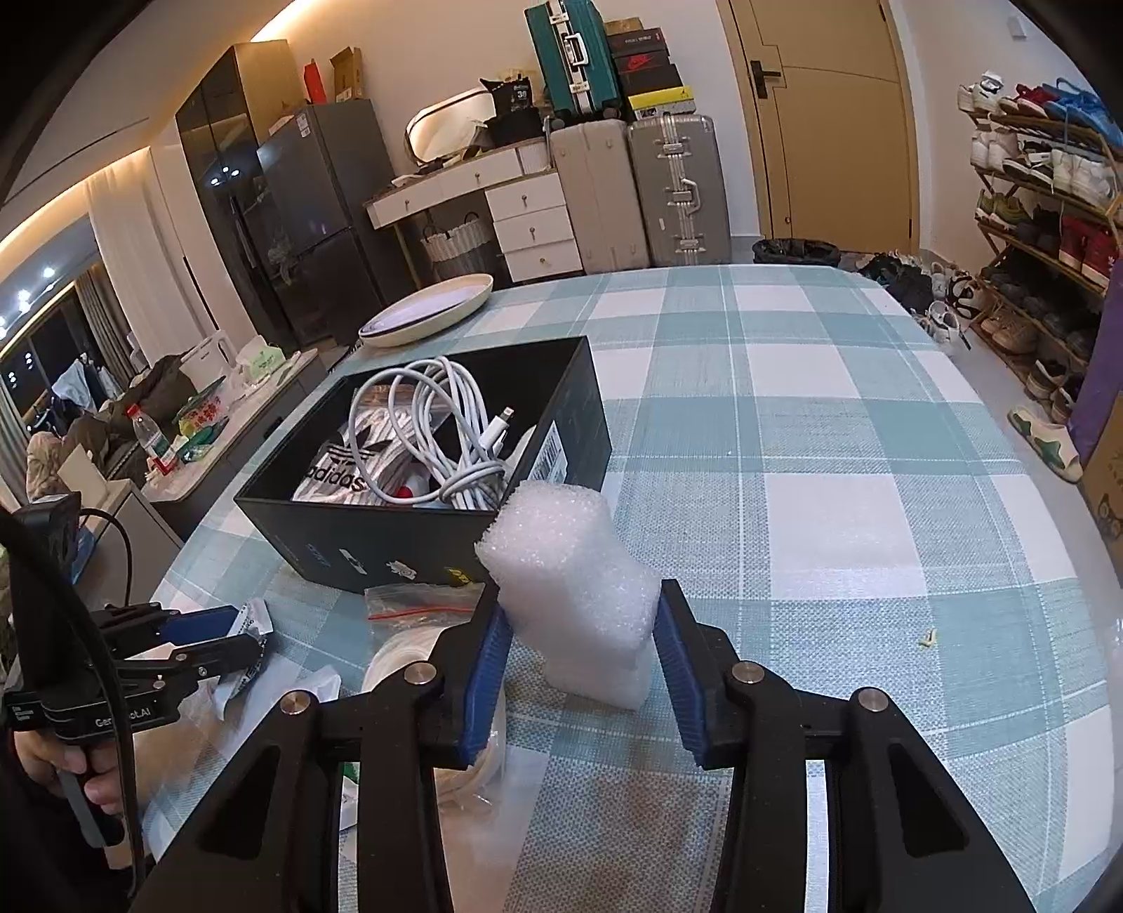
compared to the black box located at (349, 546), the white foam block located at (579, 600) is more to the right in this shot.
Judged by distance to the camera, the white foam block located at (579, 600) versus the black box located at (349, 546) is closer.
